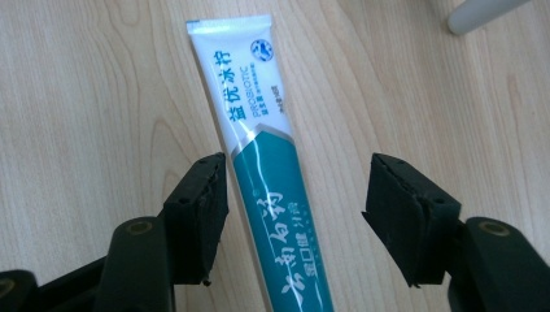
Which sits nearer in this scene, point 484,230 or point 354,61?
point 484,230

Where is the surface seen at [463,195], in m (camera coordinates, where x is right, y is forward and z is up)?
(0.118, 0.175, -0.025)

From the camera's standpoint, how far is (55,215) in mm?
142

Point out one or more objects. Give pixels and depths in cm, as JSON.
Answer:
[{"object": "toothpaste tube", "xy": [260, 156], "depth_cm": 13.7}, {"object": "counter", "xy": [83, 98], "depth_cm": 14.7}]

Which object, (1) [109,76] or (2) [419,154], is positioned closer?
(1) [109,76]

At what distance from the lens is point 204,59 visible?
0.144 metres

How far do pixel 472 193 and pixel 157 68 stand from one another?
203 millimetres

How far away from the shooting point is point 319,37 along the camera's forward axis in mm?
167

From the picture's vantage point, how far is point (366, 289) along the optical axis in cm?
16.4

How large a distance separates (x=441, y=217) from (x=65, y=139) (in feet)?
0.553

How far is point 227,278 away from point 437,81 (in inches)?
6.81

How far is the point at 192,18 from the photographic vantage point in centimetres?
15.7

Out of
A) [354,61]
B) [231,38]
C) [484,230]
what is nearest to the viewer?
[484,230]

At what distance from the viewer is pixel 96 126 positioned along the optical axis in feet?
0.483

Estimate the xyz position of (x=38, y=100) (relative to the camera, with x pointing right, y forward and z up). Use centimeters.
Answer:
(-12.1, 14.4, 2.8)

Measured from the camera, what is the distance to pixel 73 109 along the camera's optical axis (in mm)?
146

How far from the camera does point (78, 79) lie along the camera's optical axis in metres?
0.147

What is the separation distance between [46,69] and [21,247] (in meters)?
0.091
